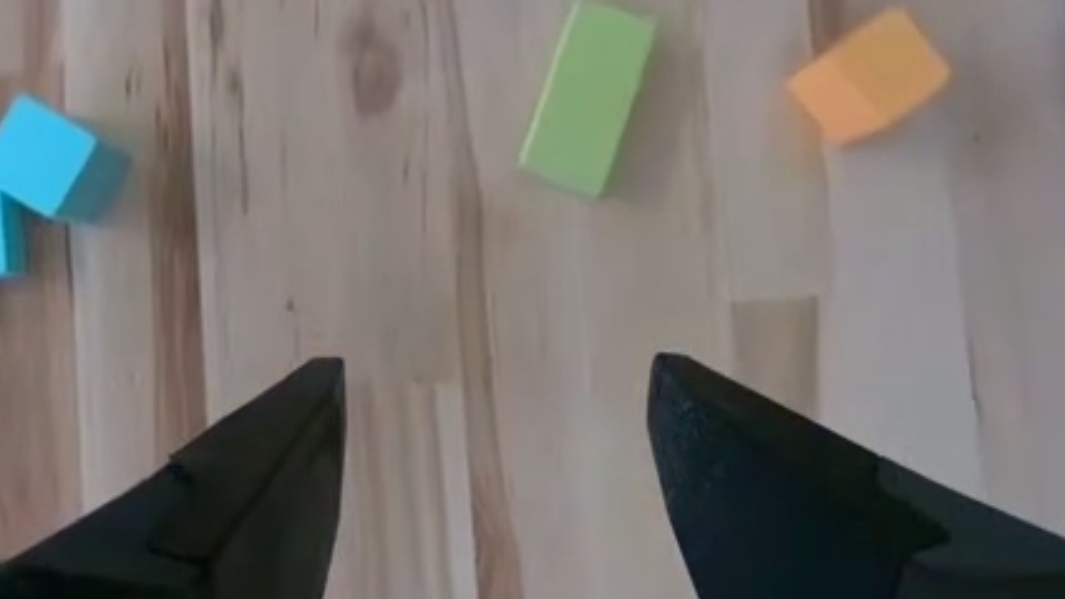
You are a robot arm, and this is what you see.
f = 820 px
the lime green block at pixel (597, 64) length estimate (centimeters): 6.2
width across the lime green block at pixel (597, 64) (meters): 0.029
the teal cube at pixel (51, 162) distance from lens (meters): 0.253
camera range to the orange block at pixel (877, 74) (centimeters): 25.7
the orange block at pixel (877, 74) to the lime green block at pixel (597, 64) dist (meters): 0.087
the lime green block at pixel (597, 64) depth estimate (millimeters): 272
